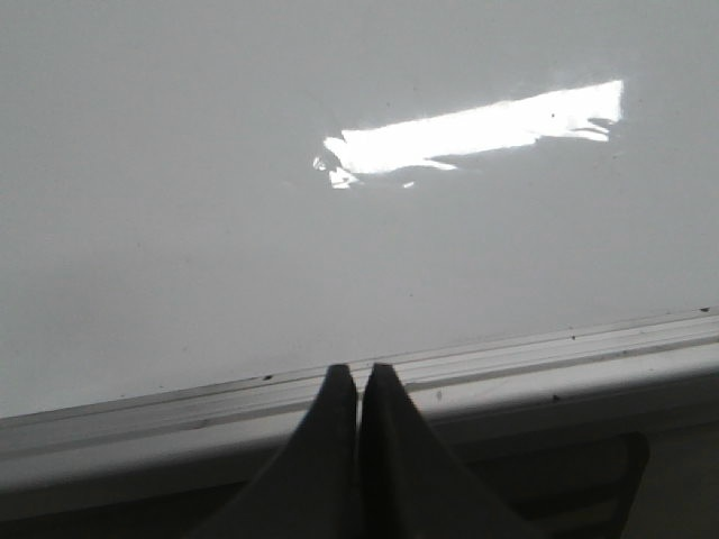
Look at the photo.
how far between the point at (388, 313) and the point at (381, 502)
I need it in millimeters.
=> About 81 millimeters.
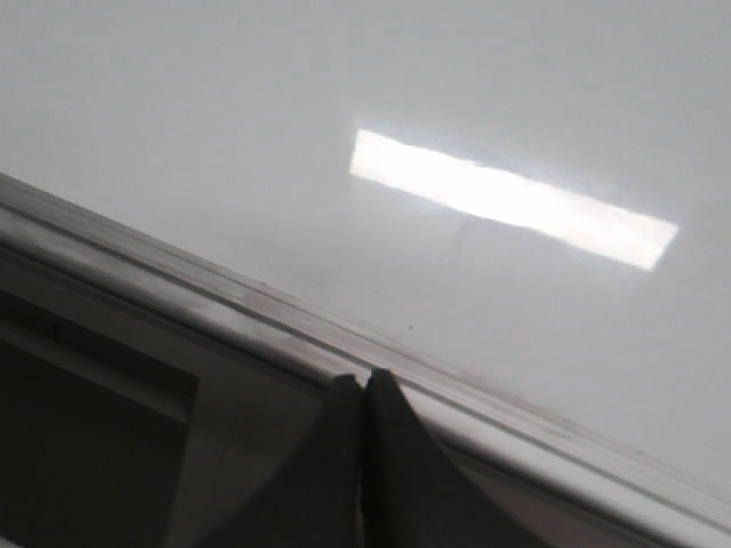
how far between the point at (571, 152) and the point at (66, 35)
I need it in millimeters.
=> About 188 millimeters.
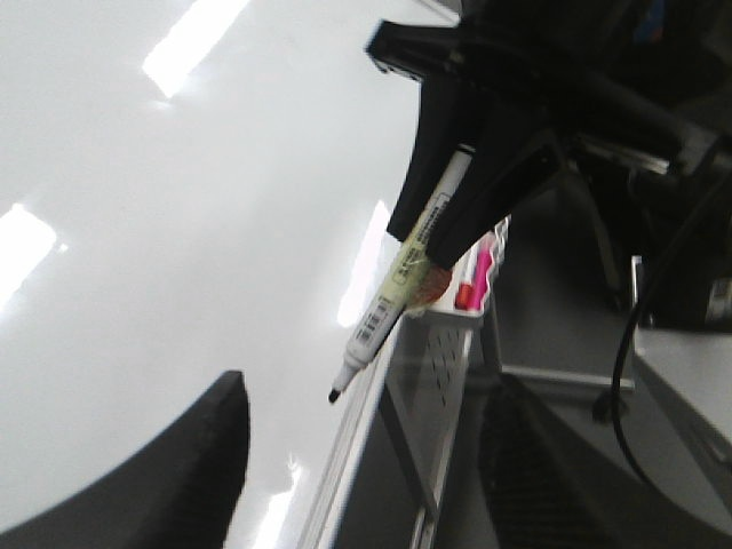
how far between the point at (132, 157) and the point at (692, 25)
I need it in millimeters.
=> About 346 millimeters.
